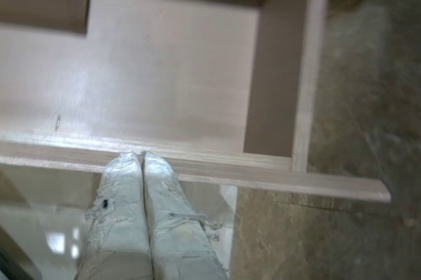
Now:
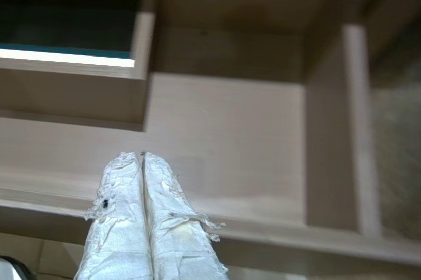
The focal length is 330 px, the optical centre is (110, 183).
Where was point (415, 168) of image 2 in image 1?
[347, 114]
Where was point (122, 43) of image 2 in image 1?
out of view
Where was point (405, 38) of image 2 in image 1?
out of view
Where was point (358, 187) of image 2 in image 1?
[292, 147]
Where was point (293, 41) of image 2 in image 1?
out of view
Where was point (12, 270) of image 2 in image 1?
out of view
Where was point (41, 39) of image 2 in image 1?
out of view
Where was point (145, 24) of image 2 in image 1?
out of view
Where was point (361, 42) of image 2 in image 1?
out of view
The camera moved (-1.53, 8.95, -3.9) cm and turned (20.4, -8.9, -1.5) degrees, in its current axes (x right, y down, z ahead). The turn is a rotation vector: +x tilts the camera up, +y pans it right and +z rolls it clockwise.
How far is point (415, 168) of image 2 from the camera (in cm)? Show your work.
Match in image 1: (347, 114)
Lens distortion: small
Corrected for the turn = (347, 114) rotated by (-20.4, 8.9, 1.5) degrees = (433, 240)
Parallax in y = 240 - 168 = 72 px
Pixels from centre = 240 - 183 = 57 px
Depth = (focal length * move down - pixels from centre * move ahead) / parallax = (330 * 8.95 - 57 * (-3.9)) / 72 = (2953.5 - (-222.3)) / 72 = 3175.8 / 72 = 44.1 cm
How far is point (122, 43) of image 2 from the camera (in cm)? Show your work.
Match in image 1: out of view, so can't triangulate
Depth by eye ~ 63.6 cm
